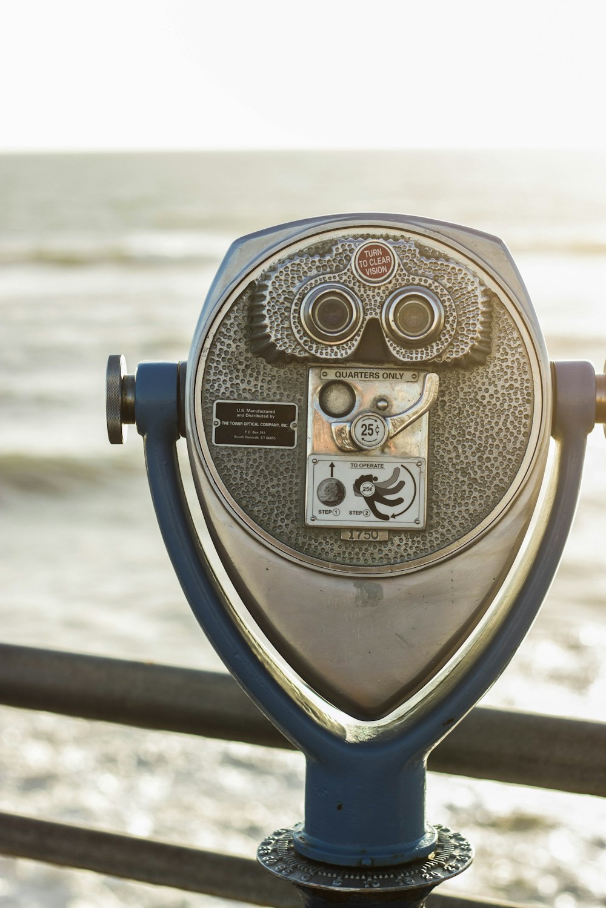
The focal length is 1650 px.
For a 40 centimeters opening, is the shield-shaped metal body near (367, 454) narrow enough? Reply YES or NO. YES
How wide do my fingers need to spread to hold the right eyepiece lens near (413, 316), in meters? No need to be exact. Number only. 0.05
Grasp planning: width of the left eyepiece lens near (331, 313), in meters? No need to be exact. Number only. 0.05
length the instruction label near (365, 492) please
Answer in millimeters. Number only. 95
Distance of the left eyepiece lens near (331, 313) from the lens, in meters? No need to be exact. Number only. 1.33
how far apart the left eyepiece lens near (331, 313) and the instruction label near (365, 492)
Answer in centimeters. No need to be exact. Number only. 15
